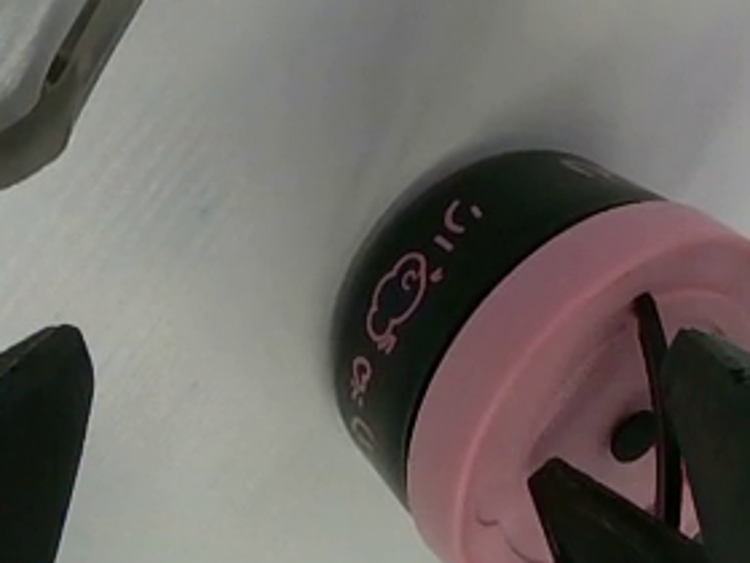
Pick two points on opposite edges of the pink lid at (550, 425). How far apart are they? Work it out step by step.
Actual span ≈ 11.2 cm
Endpoints: (436, 550), (730, 231)
Span in pixels = √((730 - 436)² + (550 - 231)²) = 434 px
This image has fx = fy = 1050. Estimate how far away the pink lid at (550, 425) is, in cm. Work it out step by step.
Depth = focal length × actual span / span in pixels = 1050 × 11.2 / 434 = 27.1 cm
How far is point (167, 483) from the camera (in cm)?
30.2
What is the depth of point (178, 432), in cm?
29.7
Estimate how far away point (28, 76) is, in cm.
23.1
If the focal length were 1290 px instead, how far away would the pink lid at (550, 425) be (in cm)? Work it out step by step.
Depth = focal length × actual span / span in pixels = 1290 × 11.2 / 434 = 33.3 cm
